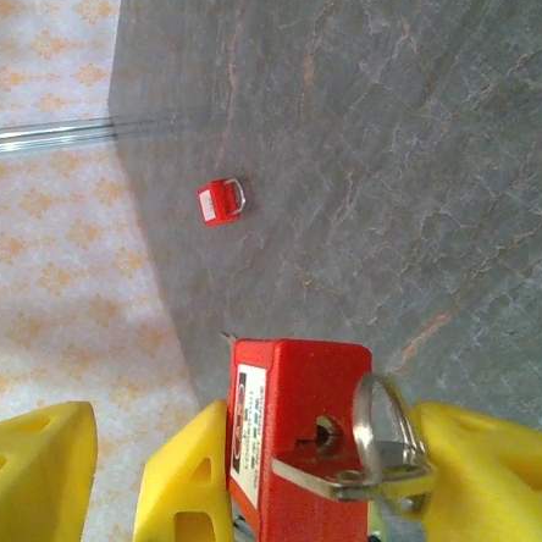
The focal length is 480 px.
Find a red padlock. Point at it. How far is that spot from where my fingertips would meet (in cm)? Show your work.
Where the fingertips would meet: pixel (252, 424), depth ≈ 9.3 cm
Red padlock: pixel (222, 199), depth ≈ 43.7 cm
Ahead = object depth - fingertip depth = 43.7 - 9.3 = 34.4 cm
Right of the fingertips ≈ -2.6 cm
Down from the fingertips ≈ -7.7 cm
Total distance = sqrt(ahead^2 + right^2 + down^2) = sqrt(34.4^2 + (-2.6)^2 + (-7.7)^2) = 35.3 cm
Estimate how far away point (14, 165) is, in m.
0.838
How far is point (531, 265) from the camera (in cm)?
19.4
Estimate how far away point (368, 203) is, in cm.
27.7
